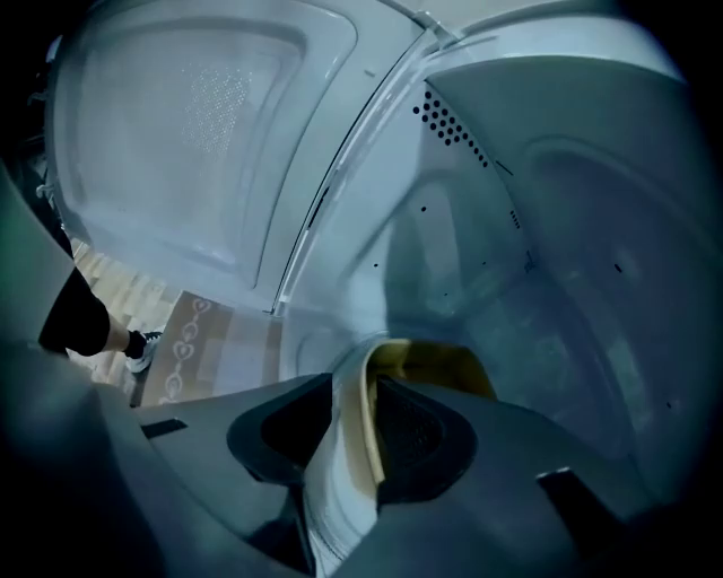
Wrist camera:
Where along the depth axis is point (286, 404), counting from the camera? The depth is 2.2 inches.
